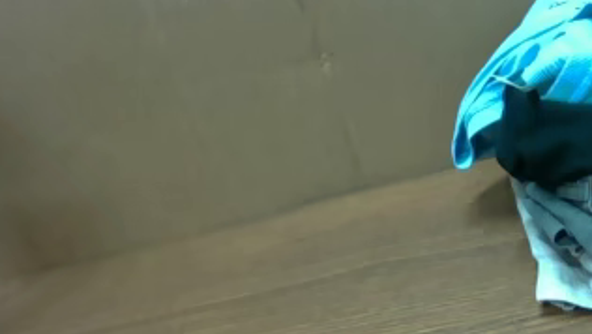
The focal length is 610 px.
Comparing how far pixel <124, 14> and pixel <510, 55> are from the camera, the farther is pixel <124, 14>.
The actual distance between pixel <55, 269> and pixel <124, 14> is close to 13.0 inches.
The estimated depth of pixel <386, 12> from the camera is 22.6 inches.
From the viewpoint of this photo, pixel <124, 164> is 26.8 inches away.
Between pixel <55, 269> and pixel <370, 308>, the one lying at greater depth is pixel <55, 269>.
